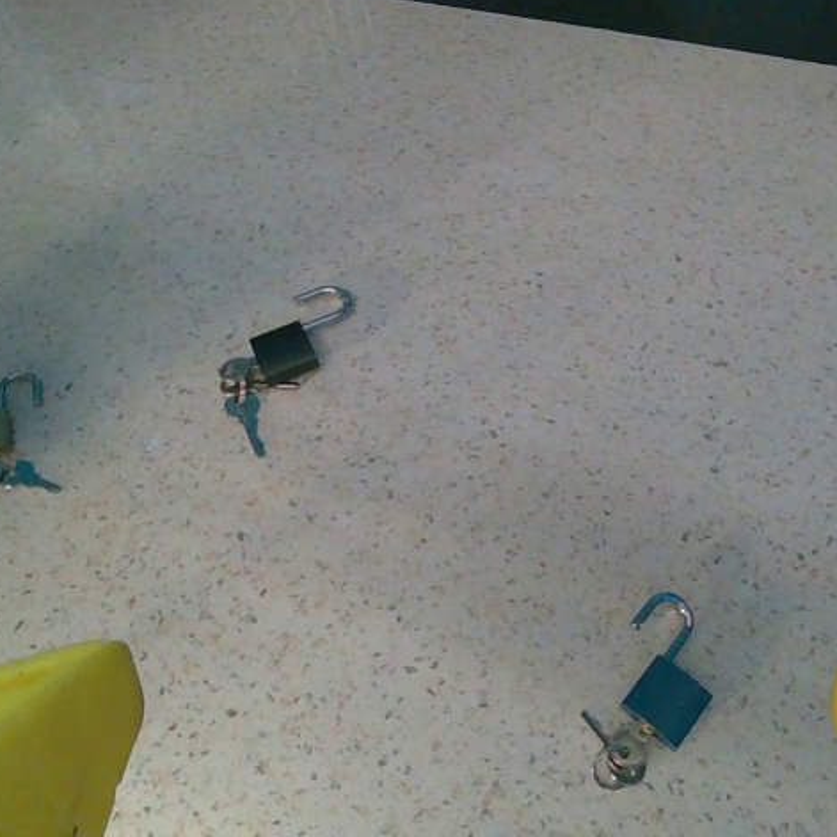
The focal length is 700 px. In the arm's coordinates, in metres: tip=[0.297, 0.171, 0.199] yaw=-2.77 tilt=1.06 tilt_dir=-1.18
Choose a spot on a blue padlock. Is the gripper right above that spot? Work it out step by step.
Blue padlock: at (665, 697)
Going straight down, the gripper lands at: (502, 810)
Offset right in the image ~ 0.061 m
Offset up in the image ~ 0.035 m
Image right, in the arm's axes = (cos(yaw), sin(yaw)) = (cos(-2.77), sin(-2.77)) = (-0.932, -0.363)
Image up, in the arm's axes = (-sin(yaw), cos(yaw)) = (0.363, -0.932)
Move = offset right * image right + offset up * image up = 0.061 * (-0.932, -0.363) + 0.035 * (0.363, -0.932) = (-0.044, -0.055) m
Goal = tip + move = (0.297, 0.171) + (-0.044, -0.055) = (0.253, 0.116) m
Distance to move = sqrt((-0.044)**2 + (-0.055)**2) = 0.070 m
Lined up (within 0.02 m)? 0.070 >= 0.02, so no
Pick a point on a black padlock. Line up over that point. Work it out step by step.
Black padlock: at (285, 350)
Going straight down, the gripper lands at: (502, 810)
Offset right in the image ~ -0.104 m
Offset up in the image ~ 0.202 m
Image right, in the arm's axes = (cos(yaw), sin(yaw)) = (cos(-2.77), sin(-2.77)) = (-0.932, -0.363)
Image up, in the arm's axes = (-sin(yaw), cos(yaw)) = (0.363, -0.932)
Move = offset right * image right + offset up * image up = -0.104 * (-0.932, -0.363) + 0.202 * (0.363, -0.932) = (0.170, -0.151) m
Goal = tip + move = (0.297, 0.171) + (0.170, -0.151) = (0.467, 0.020) m
Distance to move = sqrt(0.170**2 + (-0.151)**2) = 0.227 m
Lined up before moving (within 0.02 m)? 0.227 >= 0.02, so no
